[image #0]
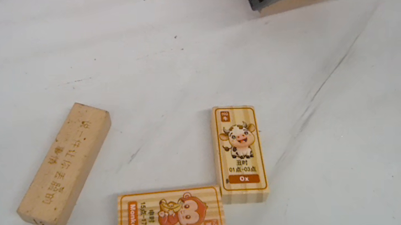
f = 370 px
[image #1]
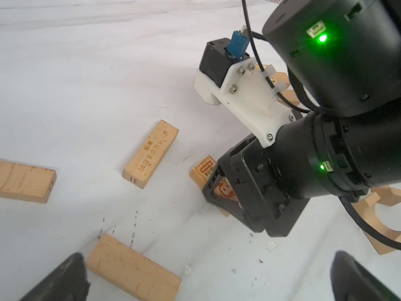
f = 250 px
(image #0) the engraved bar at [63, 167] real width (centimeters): 2.8
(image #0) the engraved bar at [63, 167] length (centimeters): 7.6
